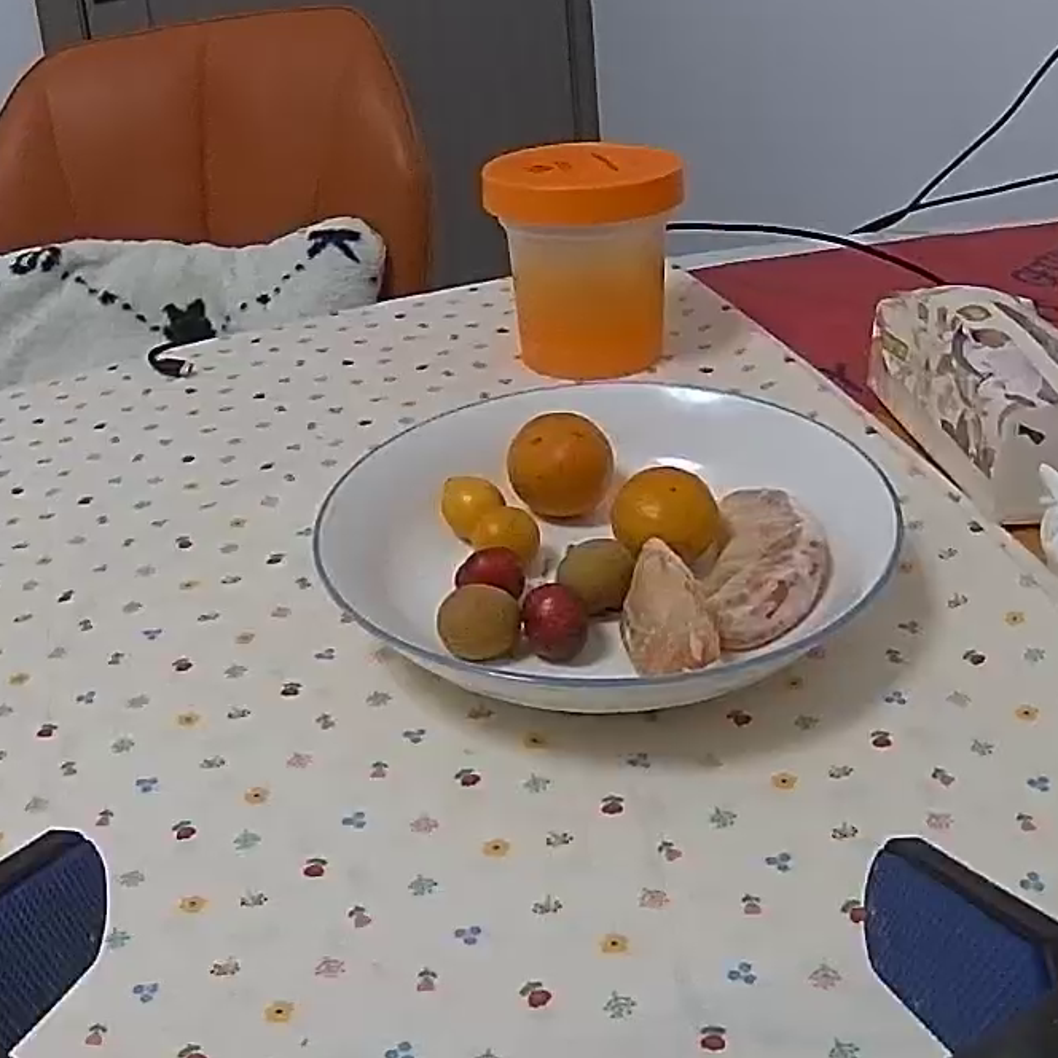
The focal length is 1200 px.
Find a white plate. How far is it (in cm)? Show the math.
Pixel: (386, 552)
Endpoints: (314, 548), (899, 548)
Span in the image = 899 − 314 = 585 px
Real span ≈ 20.0 cm
Distance from the camera = focal length × real span / span in the image = 1200 × 20.0 / 585 = 41.0 cm
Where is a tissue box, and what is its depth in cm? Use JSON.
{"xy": [980, 380], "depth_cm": 44.6}
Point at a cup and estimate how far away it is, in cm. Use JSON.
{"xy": [582, 207], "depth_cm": 54.7}
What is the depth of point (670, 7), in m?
1.574
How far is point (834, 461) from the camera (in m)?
0.437
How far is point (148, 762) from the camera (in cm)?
37.7
